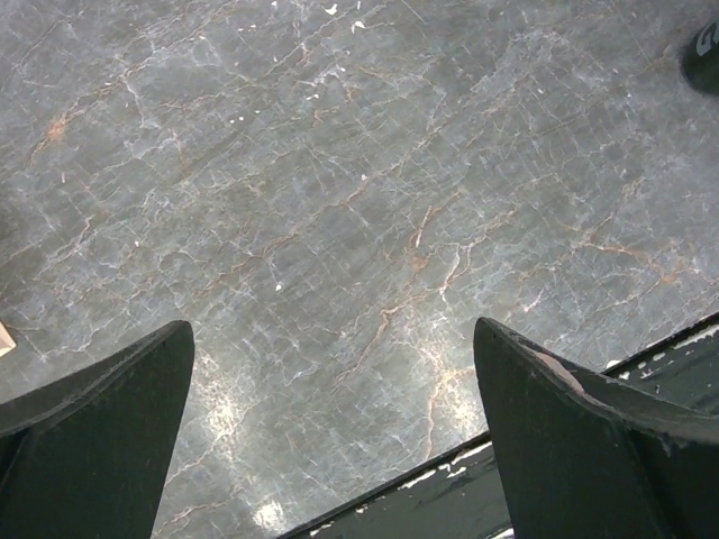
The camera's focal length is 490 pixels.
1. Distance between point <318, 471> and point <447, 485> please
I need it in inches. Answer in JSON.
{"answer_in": 3.7}
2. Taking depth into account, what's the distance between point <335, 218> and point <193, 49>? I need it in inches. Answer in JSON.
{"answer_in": 6.7}
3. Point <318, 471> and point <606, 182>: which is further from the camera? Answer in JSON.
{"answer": "point <606, 182>"}
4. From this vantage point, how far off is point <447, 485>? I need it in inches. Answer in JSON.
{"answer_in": 13.9}
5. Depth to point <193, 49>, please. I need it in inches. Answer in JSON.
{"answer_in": 14.5}
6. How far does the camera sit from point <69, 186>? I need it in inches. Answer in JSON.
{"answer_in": 13.4}
